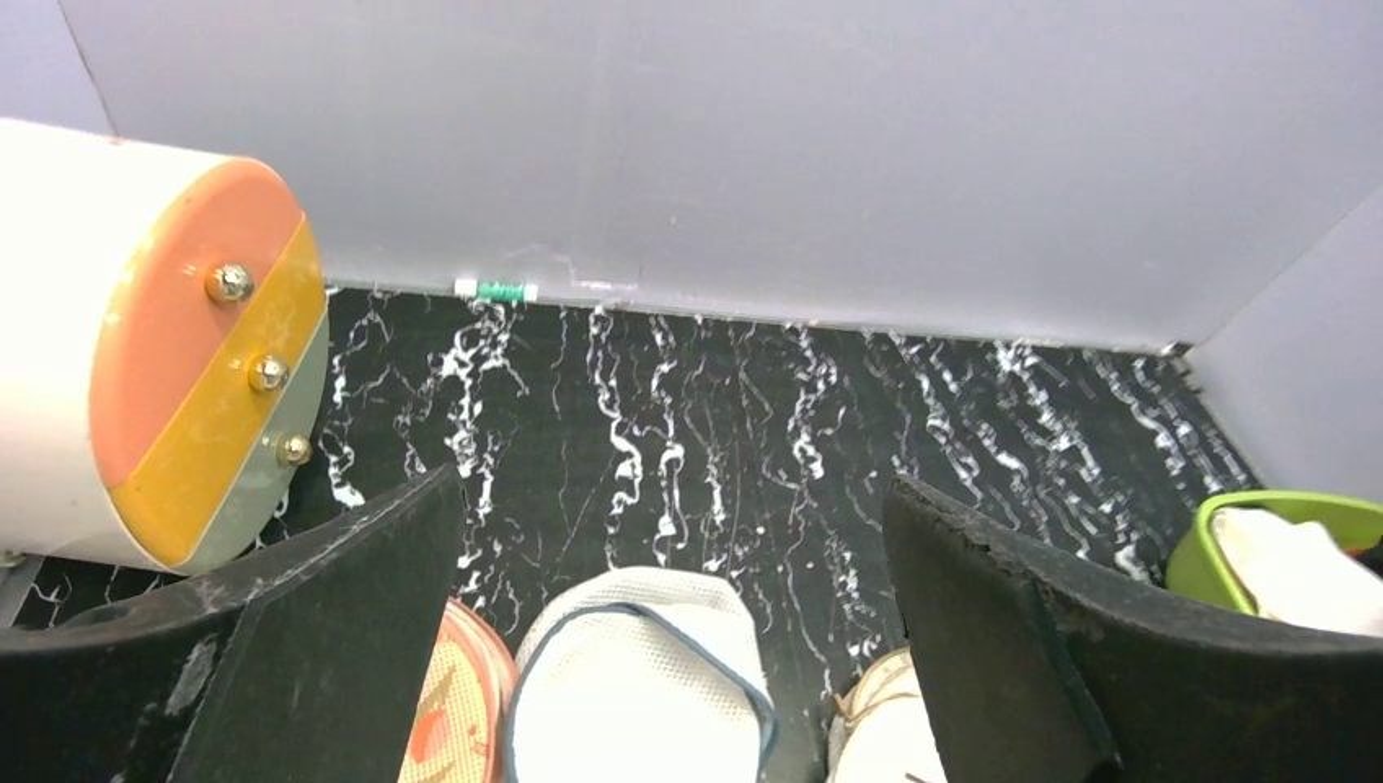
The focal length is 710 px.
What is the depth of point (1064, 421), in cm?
75.8
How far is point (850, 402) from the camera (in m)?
0.709
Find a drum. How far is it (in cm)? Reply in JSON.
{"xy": [100, 278], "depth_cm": 30.3}
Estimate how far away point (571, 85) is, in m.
0.578
